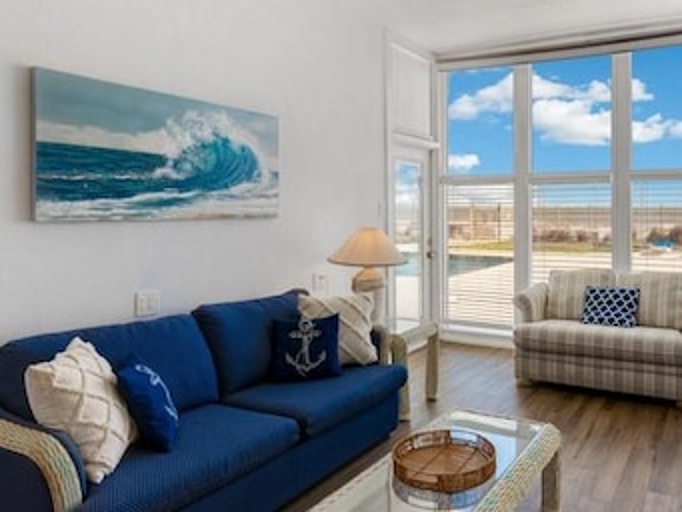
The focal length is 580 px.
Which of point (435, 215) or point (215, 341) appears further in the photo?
point (435, 215)

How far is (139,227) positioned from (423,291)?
3269 millimetres

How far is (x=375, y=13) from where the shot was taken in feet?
15.2

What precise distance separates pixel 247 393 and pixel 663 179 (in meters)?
3.84

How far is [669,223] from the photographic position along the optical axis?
4.55 metres

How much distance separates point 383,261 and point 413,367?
1460mm

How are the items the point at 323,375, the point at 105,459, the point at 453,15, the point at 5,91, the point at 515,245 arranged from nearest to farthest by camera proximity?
the point at 105,459 < the point at 5,91 < the point at 323,375 < the point at 453,15 < the point at 515,245

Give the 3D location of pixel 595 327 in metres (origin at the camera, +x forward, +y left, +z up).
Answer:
(4.13, -1.95, -0.55)

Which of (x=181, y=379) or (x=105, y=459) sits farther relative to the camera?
(x=181, y=379)

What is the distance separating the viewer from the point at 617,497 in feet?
8.34

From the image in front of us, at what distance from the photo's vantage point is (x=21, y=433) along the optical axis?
217 centimetres

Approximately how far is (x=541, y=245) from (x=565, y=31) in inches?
77.1

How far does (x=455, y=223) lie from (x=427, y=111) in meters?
1.17

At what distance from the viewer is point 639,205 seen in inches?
185

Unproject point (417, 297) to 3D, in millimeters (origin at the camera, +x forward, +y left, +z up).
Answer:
(5787, -795, -417)

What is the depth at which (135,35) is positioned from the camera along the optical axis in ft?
10.4

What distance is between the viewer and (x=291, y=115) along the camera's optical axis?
4.09 metres

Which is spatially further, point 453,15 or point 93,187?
point 453,15

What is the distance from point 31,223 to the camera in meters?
2.81

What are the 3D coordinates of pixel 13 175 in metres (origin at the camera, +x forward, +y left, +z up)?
(2.76, 1.35, 0.34)

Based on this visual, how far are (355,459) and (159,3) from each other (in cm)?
264

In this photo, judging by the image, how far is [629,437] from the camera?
3201 millimetres

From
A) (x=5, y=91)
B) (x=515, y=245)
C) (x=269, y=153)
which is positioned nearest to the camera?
(x=5, y=91)
